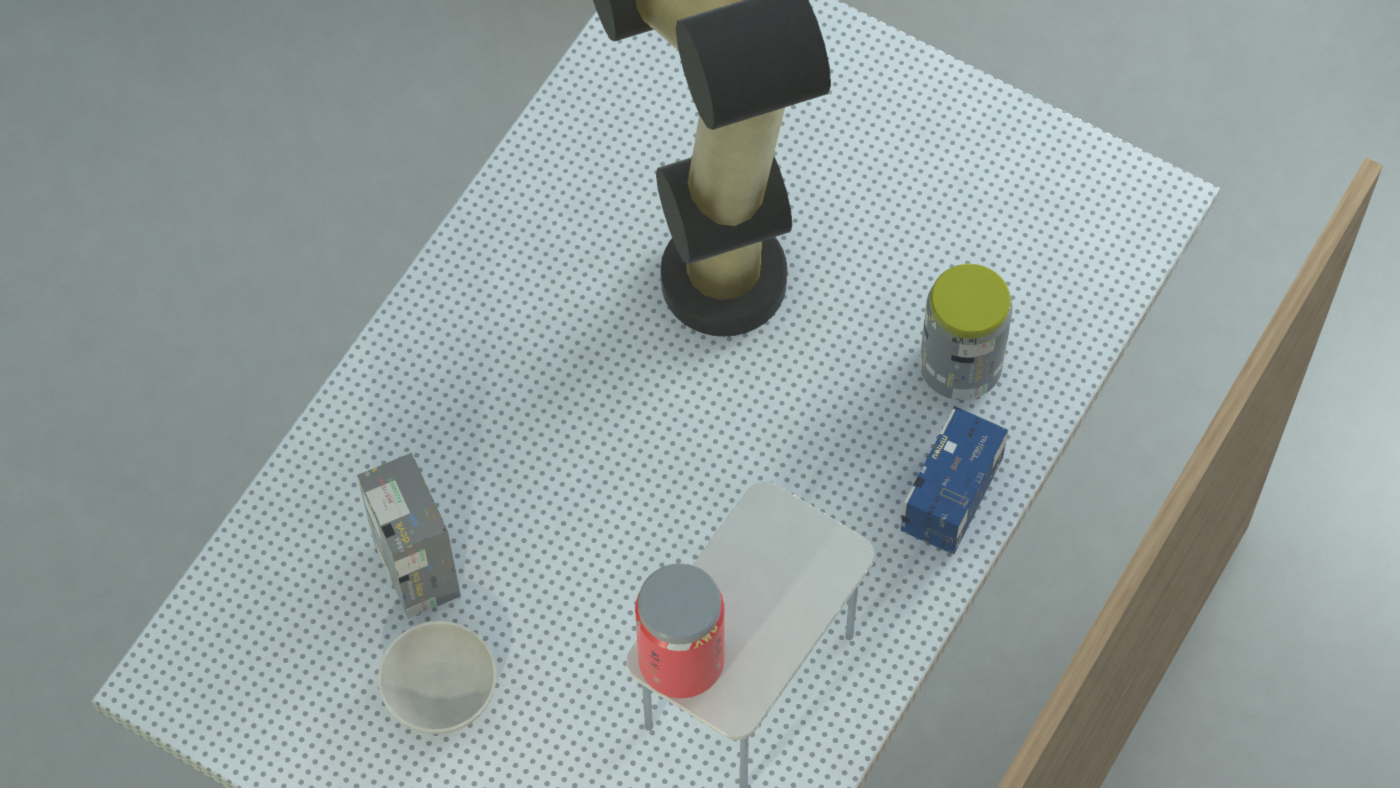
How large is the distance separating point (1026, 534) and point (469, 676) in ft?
3.69

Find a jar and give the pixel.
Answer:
(680, 630)

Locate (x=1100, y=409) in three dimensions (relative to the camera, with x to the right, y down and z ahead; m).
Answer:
(0.537, 0.021, 4.110)

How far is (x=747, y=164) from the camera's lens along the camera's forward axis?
2.96 meters

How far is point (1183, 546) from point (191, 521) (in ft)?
4.69

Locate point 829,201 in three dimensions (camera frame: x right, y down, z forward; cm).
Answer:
(14.3, -21.2, 338.3)

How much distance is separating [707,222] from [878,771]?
1.02 m

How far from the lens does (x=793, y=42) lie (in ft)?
9.03

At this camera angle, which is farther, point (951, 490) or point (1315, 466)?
point (1315, 466)

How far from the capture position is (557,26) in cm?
439.0

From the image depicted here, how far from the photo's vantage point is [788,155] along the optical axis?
11.187ft

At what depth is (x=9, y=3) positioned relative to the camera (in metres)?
4.41

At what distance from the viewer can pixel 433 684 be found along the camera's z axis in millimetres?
3128

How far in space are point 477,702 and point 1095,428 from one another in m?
1.27

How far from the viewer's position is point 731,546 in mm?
2982

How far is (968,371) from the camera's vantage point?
3.21 metres

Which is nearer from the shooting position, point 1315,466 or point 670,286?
point 670,286

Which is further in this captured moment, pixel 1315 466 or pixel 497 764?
pixel 1315 466
